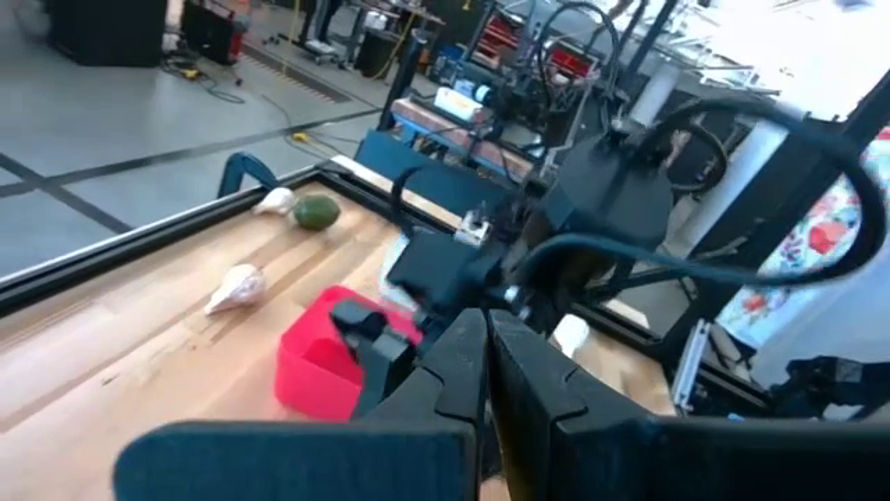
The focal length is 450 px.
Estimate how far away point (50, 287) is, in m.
0.412
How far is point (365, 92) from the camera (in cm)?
536.9
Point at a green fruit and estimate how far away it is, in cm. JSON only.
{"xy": [316, 210], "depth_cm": 68.5}
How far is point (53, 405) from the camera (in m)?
0.337
